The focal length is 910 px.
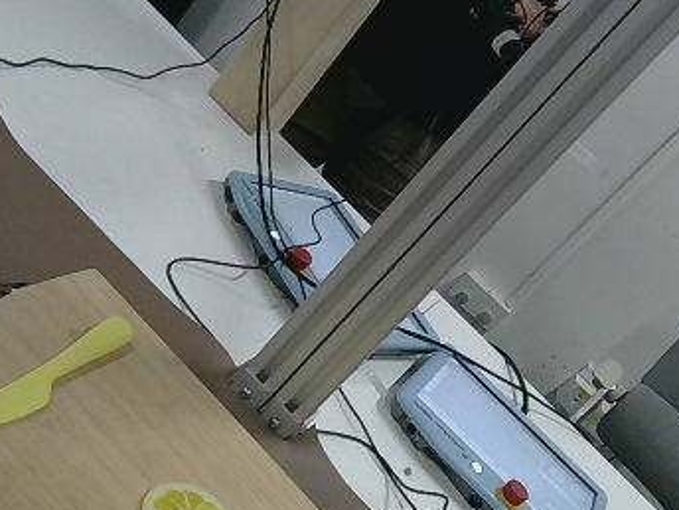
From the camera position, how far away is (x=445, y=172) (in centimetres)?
61.1

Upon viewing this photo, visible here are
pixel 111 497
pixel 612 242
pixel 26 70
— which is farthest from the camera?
pixel 612 242

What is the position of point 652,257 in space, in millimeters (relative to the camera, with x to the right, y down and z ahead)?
(852, 7, 2445)

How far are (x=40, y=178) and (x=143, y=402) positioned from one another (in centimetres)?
24.4

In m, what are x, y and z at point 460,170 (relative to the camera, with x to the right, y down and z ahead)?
(0.081, -0.056, 0.606)

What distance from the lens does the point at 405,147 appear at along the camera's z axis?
1.652 metres

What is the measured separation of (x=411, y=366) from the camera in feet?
3.779

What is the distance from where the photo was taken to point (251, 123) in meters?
1.367

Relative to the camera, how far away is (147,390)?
62.9 centimetres

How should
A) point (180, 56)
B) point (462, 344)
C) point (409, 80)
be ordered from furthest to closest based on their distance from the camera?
point (409, 80) → point (180, 56) → point (462, 344)

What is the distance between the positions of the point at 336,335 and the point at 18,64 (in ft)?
2.060

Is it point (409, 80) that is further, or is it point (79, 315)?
point (409, 80)

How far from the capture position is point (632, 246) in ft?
8.067

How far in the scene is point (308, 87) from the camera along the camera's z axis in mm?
1394

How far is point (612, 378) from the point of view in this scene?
200.7 centimetres

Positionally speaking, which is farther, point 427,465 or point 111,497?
point 427,465

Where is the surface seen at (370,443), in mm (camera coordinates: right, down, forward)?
(33, 203, 973)

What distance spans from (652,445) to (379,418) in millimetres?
1249

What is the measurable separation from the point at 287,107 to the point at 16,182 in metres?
0.697

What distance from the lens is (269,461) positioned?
0.653m

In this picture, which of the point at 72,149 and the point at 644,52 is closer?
the point at 644,52

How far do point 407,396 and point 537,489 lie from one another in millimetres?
199

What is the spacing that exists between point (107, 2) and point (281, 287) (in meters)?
0.583
